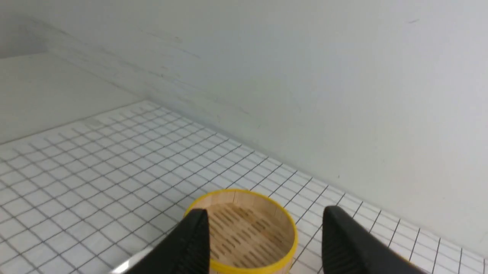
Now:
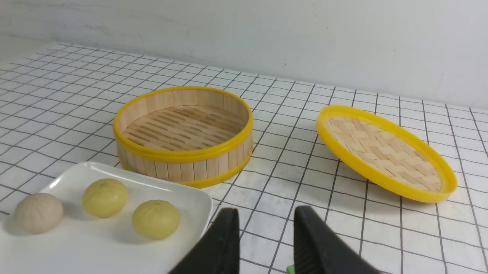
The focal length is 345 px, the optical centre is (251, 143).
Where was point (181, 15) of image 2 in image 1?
[257, 112]
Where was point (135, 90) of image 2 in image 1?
[204, 171]
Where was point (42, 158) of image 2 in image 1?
[119, 228]
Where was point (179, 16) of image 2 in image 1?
[255, 112]
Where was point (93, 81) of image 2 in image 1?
[171, 153]
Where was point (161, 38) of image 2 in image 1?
[235, 123]
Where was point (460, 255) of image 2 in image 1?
out of view
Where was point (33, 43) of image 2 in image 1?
[130, 97]
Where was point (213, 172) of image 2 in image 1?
out of view
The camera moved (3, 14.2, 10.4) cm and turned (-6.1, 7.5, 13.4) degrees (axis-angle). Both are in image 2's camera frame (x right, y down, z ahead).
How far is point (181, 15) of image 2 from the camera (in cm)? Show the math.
In image 1: (257, 112)
Lens distortion: small
Corrected for the turn = (257, 112) rotated by (6.1, -7.5, -13.4) degrees = (200, 79)
Shift in y = 79 - 15 = 64 px
Pixels from centre = 79 - 143 = -64 px
Depth = (focal length · move down - pixels from centre · move ahead) / shift = (345 · 14.2 - (-64) · 10.4) / 64 = (4899 - (-665.6)) / 64 = 5564.6 / 64 = 86.9 cm
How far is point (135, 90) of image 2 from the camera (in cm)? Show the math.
In image 1: (204, 171)
Lens distortion: small
Corrected for the turn = (204, 171) rotated by (6.1, -7.5, -13.4) degrees = (161, 150)
Shift in y = 150 - 90 = 60 px
Pixels from centre = 150 - 143 = 7 px
Depth = (focal length · move down - pixels from centre · move ahead) / shift = (345 · 14.2 - 7 · 10.4) / 60 = (4899 - 72.8) / 60 = 4826.2 / 60 = 80.4 cm
